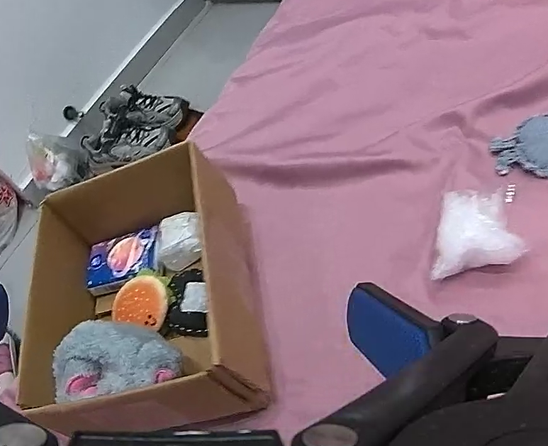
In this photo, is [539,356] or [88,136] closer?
[539,356]

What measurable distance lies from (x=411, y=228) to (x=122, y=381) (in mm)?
242

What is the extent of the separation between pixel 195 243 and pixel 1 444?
15.41 inches

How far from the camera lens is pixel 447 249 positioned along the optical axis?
35.9 centimetres

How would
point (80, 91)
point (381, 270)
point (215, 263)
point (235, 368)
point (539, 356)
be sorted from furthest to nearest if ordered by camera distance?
point (80, 91) → point (381, 270) → point (215, 263) → point (235, 368) → point (539, 356)

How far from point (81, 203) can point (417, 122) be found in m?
0.308

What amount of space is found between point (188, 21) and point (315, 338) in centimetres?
152.6

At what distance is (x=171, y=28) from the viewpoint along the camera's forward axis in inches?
64.31

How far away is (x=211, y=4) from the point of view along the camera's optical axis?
171.8 cm

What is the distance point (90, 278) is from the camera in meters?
0.460

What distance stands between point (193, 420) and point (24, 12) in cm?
127.5

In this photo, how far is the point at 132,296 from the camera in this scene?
426 millimetres

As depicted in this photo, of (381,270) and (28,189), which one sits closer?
(381,270)

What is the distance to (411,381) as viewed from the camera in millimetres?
77

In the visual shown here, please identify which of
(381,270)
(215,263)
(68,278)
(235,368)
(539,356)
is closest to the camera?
(539,356)

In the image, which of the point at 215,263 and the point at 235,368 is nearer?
the point at 235,368

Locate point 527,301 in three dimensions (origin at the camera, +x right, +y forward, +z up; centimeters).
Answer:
(17.3, 32.8, -5.6)

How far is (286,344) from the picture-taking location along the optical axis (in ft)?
1.290

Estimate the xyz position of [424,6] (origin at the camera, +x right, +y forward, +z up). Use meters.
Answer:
(0.170, 0.525, 0.226)

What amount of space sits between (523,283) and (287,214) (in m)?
0.212

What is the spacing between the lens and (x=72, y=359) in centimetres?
36.8

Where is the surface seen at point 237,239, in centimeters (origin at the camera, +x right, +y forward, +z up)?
(-2.9, 41.9, -1.3)

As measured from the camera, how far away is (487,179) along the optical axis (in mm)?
397
